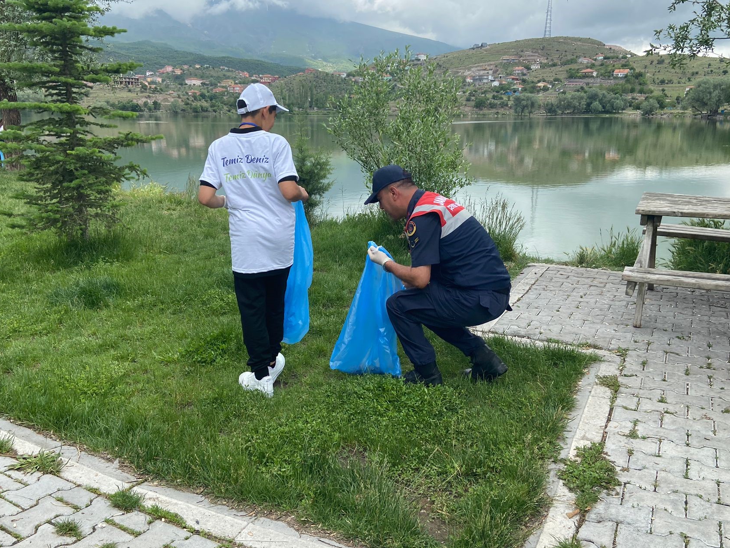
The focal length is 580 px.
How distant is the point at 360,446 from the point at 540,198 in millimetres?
14970

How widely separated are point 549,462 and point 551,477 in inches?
5.0

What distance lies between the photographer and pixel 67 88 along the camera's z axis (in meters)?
6.83

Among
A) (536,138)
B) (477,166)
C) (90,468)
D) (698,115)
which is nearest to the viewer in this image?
(90,468)

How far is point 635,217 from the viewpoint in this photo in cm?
1414

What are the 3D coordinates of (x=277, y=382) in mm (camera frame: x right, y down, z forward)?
(-650, 803, 4303)

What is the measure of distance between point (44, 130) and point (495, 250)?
18.2 ft

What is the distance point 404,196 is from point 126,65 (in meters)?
4.99

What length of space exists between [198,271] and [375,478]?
4.52 metres

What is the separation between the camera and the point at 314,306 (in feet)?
19.4

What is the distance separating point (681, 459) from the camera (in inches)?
127

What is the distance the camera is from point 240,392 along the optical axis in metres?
4.02

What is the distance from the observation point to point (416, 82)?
8.93m

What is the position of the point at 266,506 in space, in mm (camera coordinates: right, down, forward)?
(-492, 1157, 2897)

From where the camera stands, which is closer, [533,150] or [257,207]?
[257,207]

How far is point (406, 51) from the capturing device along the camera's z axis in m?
9.31

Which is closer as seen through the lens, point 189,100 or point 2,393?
point 2,393

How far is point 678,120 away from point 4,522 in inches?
2045

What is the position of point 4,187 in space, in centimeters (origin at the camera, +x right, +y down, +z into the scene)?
(-775, -185, 1247)

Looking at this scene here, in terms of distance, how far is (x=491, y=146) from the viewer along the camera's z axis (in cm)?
2894

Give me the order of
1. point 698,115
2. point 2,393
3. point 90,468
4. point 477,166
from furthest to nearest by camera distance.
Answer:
point 698,115, point 477,166, point 2,393, point 90,468

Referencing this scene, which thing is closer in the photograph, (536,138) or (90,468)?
(90,468)

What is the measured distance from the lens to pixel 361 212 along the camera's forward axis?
35.0ft
